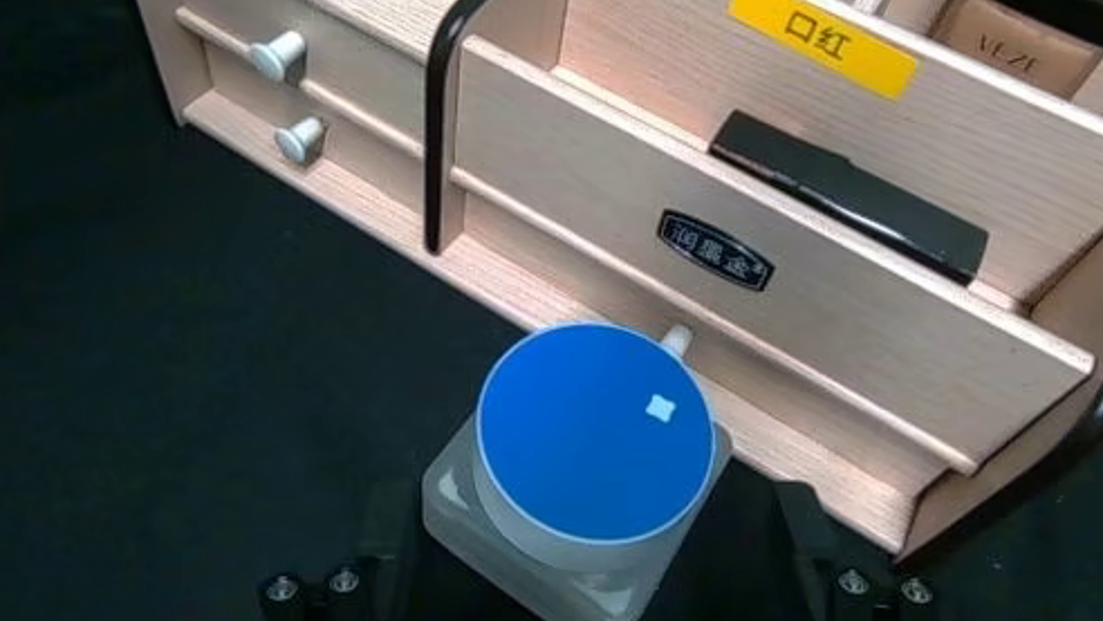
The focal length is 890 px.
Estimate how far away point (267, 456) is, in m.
0.239
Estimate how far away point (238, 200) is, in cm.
29.0
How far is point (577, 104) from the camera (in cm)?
21.0
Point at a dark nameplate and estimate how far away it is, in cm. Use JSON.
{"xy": [716, 249], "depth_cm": 21.4}
